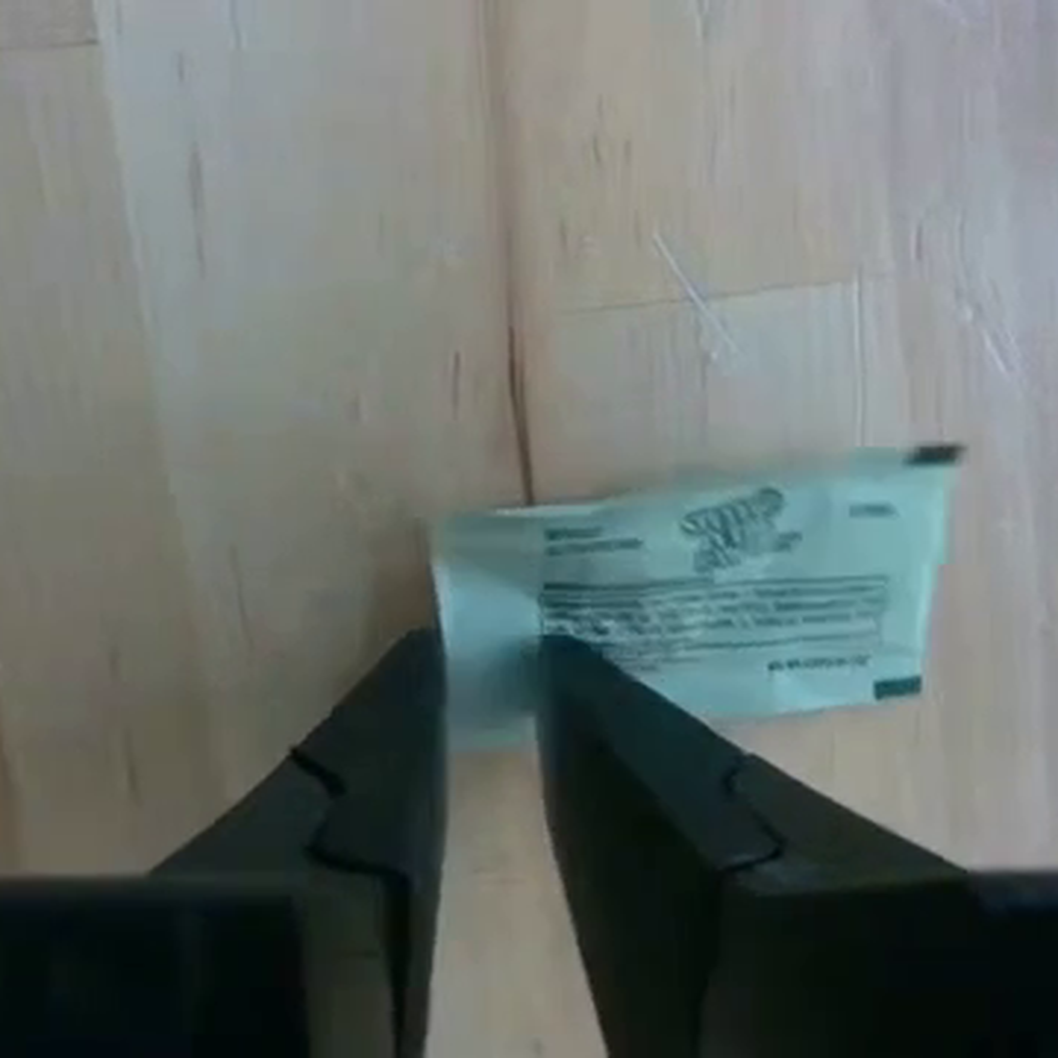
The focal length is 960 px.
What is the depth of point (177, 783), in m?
0.10
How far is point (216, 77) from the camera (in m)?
0.09
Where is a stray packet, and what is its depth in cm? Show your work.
Position in the image: (742, 586)
Edge pixels: (689, 483), (723, 716)
Size in the image = √((723 - 689)² + (716 - 483)²) = 235 px
True size ≈ 2.7 cm
Depth = focal length × true size / size in the image = 960 × 2.7 / 235 = 11.0 cm
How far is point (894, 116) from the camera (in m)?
0.11
